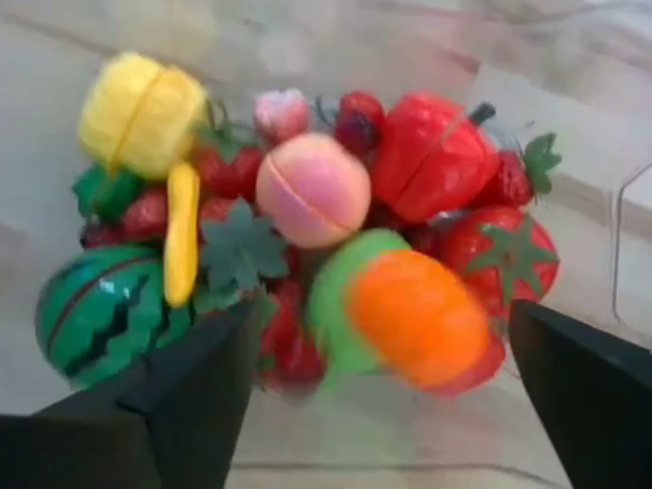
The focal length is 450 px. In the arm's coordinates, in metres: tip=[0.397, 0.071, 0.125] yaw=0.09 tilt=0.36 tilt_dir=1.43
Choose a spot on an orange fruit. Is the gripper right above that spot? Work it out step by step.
Orange fruit: pixel (417, 315)
Where the gripper would land: (365, 287)
Offset right in the picture ≈ 0.019 m
Offset up in the picture ≈ -0.011 m
Picture right, in the arm's axes = (cos(yaw), sin(yaw)) = (cos(0.09), sin(0.09)) = (0.996, 0.090)
Picture up, in the arm's axes = (-sin(yaw), cos(yaw)) = (-0.090, 0.996)
Move = offset right × picture right + offset up × picture up = 0.019 × (0.996, 0.090) + (-0.011) × (-0.090, 0.996) = (0.020, -0.009) m
New position = tip + move = (0.397, 0.071) + (0.020, -0.009) = (0.417, 0.062) m
Length of the move = √(0.020² + (-0.009)²) = 0.022 m
Lined up (within 0.02 m)? 0.022 ≥ 0.02, so no
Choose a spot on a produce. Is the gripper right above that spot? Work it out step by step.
Produce: pixel (314, 190)
Where the gripper would land: (365, 287)
Offset right in the picture ≈ -0.021 m
Offset up in the picture ≈ 0.041 m
Picture right, in the arm's axes = (cos(yaw), sin(yaw)) = (cos(0.09), sin(0.09)) = (0.996, 0.090)
Picture up, in the arm's axes = (-sin(yaw), cos(yaw)) = (-0.090, 0.996)
Move = offset right × picture right + offset up × picture up = -0.021 × (0.996, 0.090) + 0.041 × (-0.090, 0.996) = (-0.025, 0.039) m
New position = tip + move = (0.397, 0.071) + (-0.025, 0.039) = (0.372, 0.110) m
Length of the move = √((-0.025)² + 0.039²) = 0.046 m
Lined up (within 0.02 m)? 0.046 ≥ 0.02, so no
